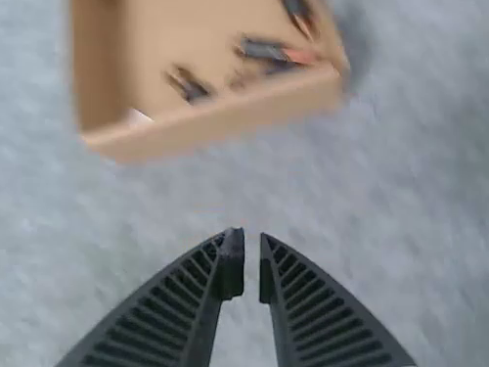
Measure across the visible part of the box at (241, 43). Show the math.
Actual size ≈ 20.8 cm
Edge pixels: (72, 50), (341, 39)
Apparent size = √((341 - 72)² + (50 - 39)²) = 269 px
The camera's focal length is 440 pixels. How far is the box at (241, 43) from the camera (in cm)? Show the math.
Depth = focal length × actual size / apparent size = 440 × 20.8 / 269 = 34.0 cm
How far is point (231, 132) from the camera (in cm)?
35.1
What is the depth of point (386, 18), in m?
0.367
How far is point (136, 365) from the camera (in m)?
0.082
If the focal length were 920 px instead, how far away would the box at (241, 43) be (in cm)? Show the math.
Depth = focal length × actual size / apparent size = 920 × 20.8 / 269 = 71.1 cm
